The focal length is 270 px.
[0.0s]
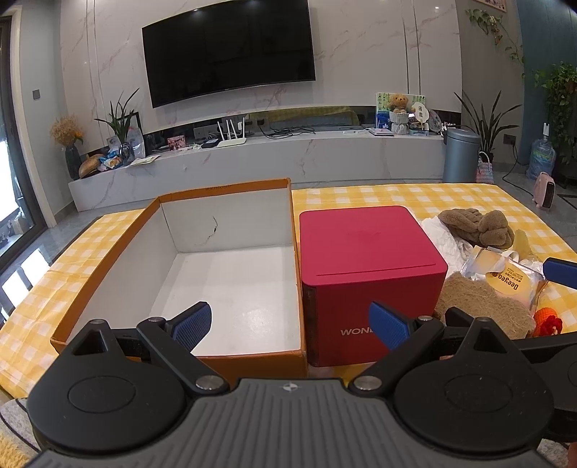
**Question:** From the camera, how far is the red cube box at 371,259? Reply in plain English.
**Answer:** The depth is 0.7ft.

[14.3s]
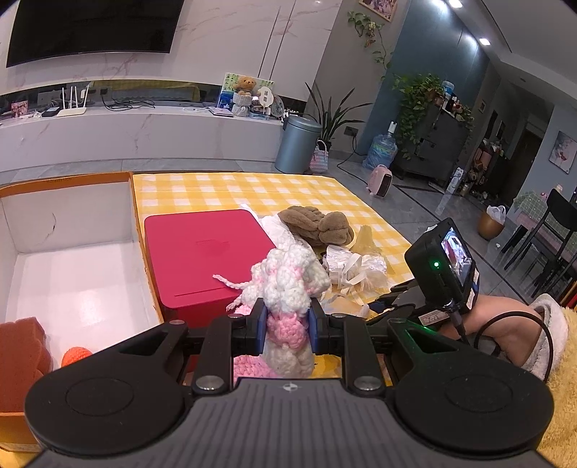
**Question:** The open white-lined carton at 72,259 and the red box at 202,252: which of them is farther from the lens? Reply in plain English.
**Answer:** The open white-lined carton is more distant.

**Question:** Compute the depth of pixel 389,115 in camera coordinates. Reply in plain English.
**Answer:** About 7.9ft.

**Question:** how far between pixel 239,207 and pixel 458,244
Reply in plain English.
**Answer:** About 1.3ft apart.

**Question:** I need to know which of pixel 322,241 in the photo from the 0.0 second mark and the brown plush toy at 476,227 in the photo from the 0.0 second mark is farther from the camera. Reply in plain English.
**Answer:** the brown plush toy at 476,227 in the photo from the 0.0 second mark

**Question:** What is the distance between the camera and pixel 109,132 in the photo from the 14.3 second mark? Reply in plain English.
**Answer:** Maybe 4.0ft.

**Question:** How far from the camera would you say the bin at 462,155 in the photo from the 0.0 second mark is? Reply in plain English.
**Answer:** It's 4.6ft away.

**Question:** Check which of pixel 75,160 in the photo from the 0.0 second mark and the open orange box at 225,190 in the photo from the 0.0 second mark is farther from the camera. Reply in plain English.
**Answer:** Pixel 75,160 in the photo from the 0.0 second mark is more distant.

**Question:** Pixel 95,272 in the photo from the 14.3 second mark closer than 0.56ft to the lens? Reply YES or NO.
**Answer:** NO.

